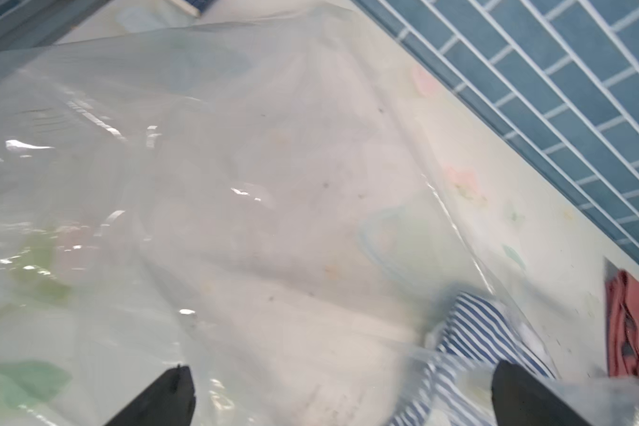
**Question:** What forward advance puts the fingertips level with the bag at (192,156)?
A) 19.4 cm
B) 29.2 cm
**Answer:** A

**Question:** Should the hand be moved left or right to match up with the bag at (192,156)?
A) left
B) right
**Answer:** A

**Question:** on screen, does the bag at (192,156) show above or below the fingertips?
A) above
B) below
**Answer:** A

